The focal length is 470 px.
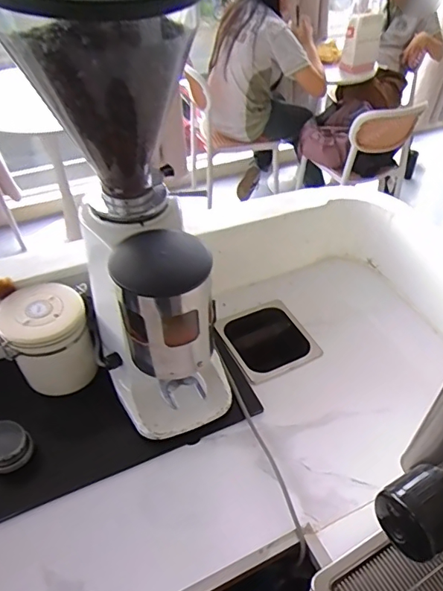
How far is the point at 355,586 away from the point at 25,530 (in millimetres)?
443

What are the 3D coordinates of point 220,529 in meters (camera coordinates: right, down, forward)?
(-0.001, 0.334, 0.646)

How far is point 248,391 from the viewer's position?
800mm

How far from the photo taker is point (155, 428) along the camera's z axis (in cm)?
73.2

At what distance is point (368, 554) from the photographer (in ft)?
1.673

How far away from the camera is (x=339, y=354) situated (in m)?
0.872

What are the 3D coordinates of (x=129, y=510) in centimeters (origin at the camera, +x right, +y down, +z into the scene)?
(-13.3, 31.3, 67.8)

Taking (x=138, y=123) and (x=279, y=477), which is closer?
(x=138, y=123)

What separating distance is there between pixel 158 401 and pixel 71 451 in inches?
9.44

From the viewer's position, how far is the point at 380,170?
216.0 centimetres

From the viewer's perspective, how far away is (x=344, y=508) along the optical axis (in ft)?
2.155

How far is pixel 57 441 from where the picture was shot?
0.869 m

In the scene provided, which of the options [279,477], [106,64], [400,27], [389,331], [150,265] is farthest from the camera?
[400,27]

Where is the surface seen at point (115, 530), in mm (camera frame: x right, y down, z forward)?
(-148, 331, 655)

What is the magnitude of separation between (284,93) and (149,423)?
7.065 feet

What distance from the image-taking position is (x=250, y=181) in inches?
101.31

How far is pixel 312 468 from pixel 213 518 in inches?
6.68

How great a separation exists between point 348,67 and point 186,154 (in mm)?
894

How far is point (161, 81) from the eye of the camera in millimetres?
521

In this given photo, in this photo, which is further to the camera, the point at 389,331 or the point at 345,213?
the point at 345,213

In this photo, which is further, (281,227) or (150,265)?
(281,227)

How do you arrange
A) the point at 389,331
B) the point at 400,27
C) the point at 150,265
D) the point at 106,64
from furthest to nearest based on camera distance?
the point at 400,27 → the point at 389,331 → the point at 150,265 → the point at 106,64

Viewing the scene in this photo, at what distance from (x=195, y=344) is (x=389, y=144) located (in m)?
1.706
